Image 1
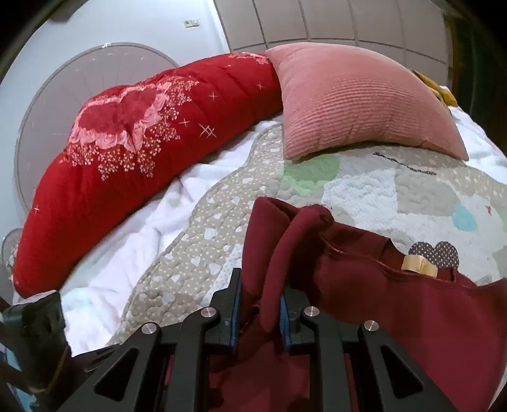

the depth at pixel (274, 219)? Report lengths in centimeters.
~10.7 cm

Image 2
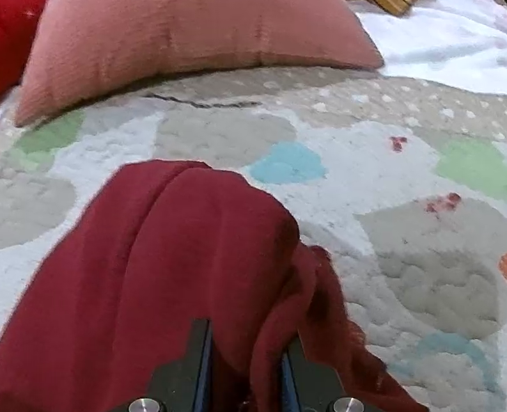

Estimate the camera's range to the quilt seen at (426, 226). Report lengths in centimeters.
~26.8 cm

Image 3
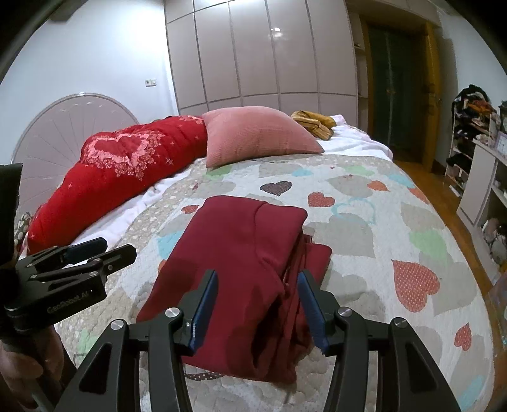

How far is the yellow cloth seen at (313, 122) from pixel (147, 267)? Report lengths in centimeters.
~88.2 cm

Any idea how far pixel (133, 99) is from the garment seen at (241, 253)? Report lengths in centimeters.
~198.8 cm

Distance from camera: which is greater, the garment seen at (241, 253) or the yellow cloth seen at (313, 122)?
the yellow cloth

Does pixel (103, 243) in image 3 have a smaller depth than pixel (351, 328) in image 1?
no

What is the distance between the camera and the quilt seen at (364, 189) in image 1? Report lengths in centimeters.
~22.6 cm

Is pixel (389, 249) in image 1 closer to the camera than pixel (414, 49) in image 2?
yes

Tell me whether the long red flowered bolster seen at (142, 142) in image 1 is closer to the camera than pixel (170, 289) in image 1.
no

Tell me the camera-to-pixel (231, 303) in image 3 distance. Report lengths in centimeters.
~17.3 cm

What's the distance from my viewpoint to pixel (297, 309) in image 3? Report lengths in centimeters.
~18.5 cm

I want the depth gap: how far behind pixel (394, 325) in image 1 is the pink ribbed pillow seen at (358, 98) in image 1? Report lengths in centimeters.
~8.9 cm

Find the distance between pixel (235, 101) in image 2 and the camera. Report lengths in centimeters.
~38.1 cm

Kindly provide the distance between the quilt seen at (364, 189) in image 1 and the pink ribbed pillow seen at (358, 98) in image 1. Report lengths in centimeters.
~13.4 cm

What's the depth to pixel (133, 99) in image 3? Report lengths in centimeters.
~130.8 cm

